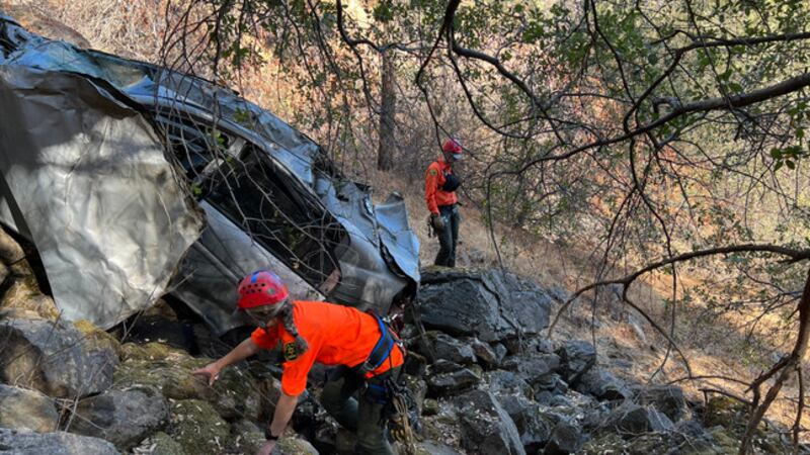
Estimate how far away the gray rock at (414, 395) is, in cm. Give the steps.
Edge pixels: (419, 376), (419, 412)
Physical size ≈ 32.5 cm
Size in the image = 412 - 376 = 36 px
Focal length ≈ 690 px
Depth = focal length * physical size / size in the image = 690 * 32.5 / 36 = 622.9 cm
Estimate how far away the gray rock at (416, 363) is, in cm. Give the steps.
Edge pixels: (414, 351), (414, 376)
Physical size ≈ 23.8 cm
Size in the image = 376 - 351 = 25 px
Depth = focal length * physical size / size in the image = 690 * 23.8 / 25 = 656.9 cm
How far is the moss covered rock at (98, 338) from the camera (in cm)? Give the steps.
Edge pixels: (74, 322), (122, 354)
Physical size ≈ 34.4 cm
Size in the image = sqrt((122 - 74)^2 + (354 - 322)^2) = 58 px
Depth = focal length * physical size / size in the image = 690 * 34.4 / 58 = 409.2 cm
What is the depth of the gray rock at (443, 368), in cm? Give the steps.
Edge pixels: (427, 374), (464, 366)
Physical size ≈ 38.6 cm
Size in the image = sqrt((464 - 427)^2 + (374 - 366)^2) = 38 px
Depth = focal length * physical size / size in the image = 690 * 38.6 / 38 = 700.9 cm
